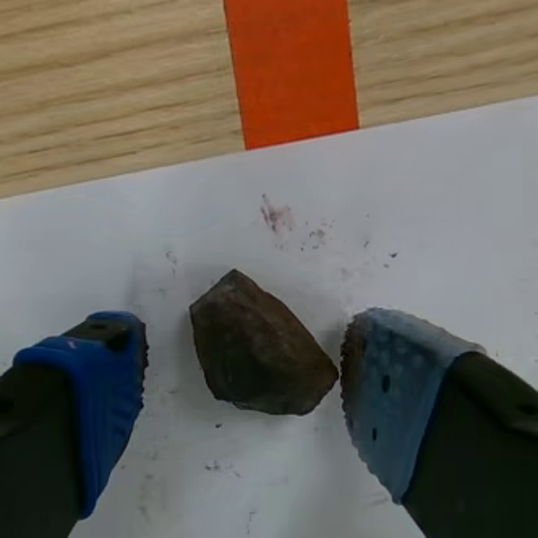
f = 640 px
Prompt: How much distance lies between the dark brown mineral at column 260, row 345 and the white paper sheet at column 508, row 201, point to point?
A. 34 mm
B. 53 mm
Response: B

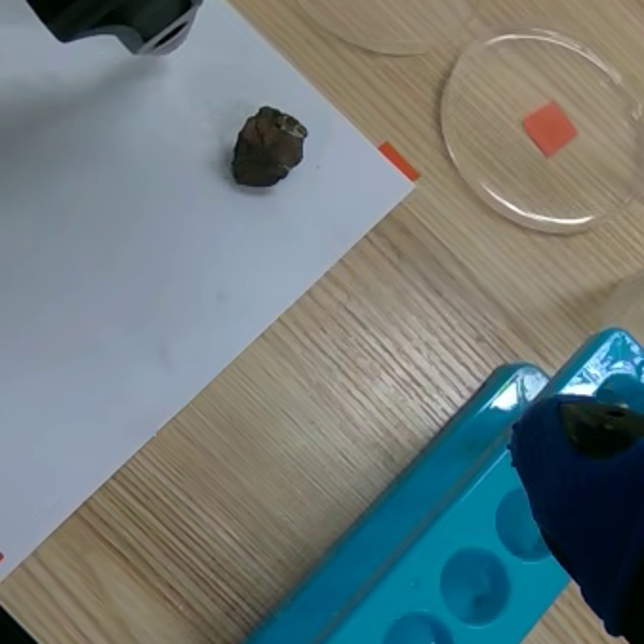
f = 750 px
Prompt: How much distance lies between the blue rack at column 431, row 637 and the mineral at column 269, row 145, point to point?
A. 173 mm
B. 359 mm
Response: A

